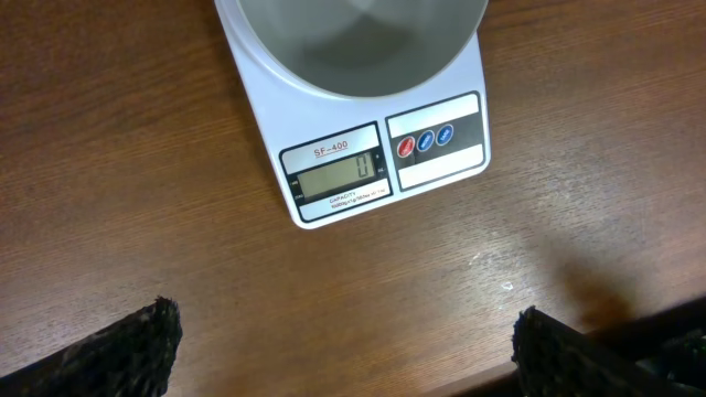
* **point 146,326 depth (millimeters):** 80
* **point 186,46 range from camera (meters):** 0.225
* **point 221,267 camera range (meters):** 0.268
